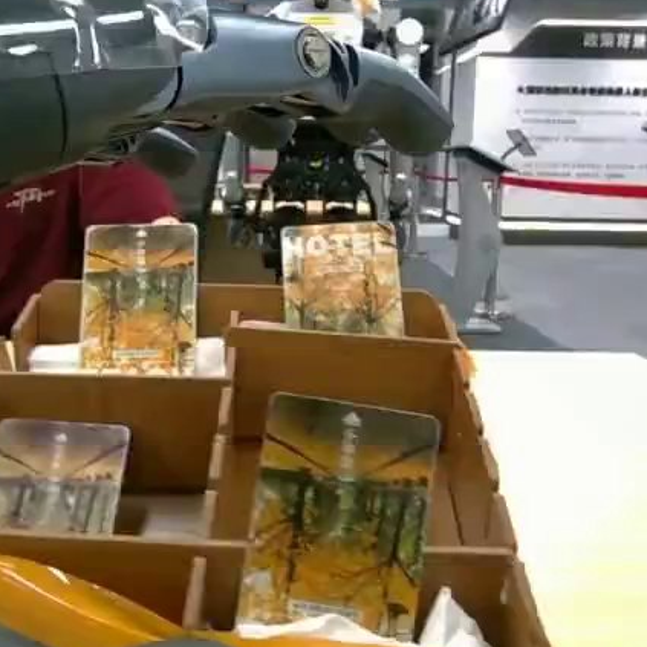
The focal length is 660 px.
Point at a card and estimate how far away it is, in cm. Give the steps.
Location: (346, 465)
Edge pixels: (327, 612), (356, 406)
Size in pixels = √((356 − 327)² + (612 − 406)²) = 208 px
Actual size ≈ 6.3 cm
Distance = focal length × actual size ÷ size in pixels = 660 × 6.3 ÷ 208 = 20.0 cm
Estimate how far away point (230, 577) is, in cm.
20.0
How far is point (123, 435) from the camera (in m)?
0.26
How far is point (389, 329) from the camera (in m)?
0.32
